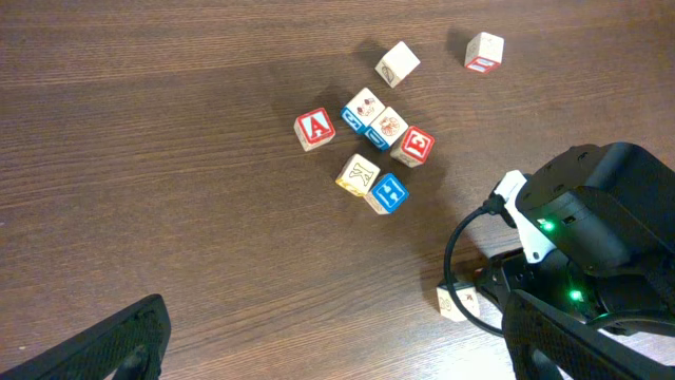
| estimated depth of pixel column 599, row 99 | 460 mm. |
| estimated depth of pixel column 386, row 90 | 393 mm. |
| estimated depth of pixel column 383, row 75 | 388 mm. |
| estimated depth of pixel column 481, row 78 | 422 mm. |
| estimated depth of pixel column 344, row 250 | 361 mm. |
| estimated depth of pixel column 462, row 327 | 381 mm. |
